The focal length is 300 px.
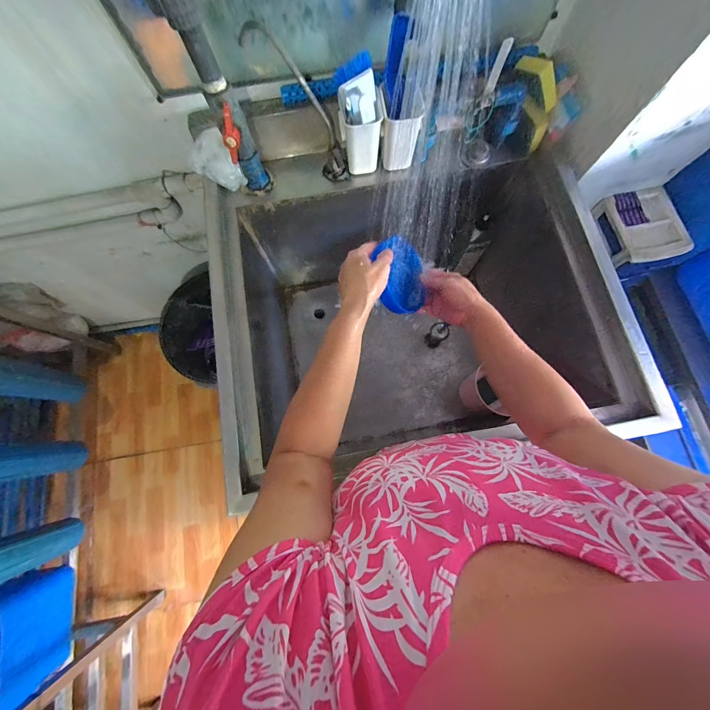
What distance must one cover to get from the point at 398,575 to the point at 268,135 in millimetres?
723

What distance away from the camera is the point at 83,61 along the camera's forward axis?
0.494 metres

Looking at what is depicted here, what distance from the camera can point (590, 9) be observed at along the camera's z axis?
0.475 m

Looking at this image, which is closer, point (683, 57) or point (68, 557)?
point (683, 57)

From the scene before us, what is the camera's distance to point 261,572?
0.179 m

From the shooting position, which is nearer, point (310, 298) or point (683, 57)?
point (683, 57)

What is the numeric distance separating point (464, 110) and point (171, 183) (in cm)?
66.2

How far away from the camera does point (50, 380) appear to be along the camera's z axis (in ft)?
3.720

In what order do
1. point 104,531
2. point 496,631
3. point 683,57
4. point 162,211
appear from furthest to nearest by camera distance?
point 104,531, point 162,211, point 683,57, point 496,631

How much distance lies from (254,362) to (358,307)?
0.850 ft

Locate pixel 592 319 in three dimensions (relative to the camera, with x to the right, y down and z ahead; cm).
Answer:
(42.1, -6.3, 52.9)

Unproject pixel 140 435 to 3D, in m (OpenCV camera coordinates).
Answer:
(-0.926, 0.347, 1.289)

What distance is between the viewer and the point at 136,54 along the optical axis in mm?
491

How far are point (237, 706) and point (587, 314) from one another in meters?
0.659

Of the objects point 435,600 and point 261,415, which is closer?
point 435,600

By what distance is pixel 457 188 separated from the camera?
646mm

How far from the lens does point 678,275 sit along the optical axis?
714mm

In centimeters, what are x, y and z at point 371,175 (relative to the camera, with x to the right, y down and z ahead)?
(3.4, -37.1, 61.7)

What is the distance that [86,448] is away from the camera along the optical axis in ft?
3.931

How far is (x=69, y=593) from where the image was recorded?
96.4 cm

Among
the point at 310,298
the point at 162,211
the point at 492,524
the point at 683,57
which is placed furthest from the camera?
the point at 310,298

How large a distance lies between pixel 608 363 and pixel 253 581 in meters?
0.614

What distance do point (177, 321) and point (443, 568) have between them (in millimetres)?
980
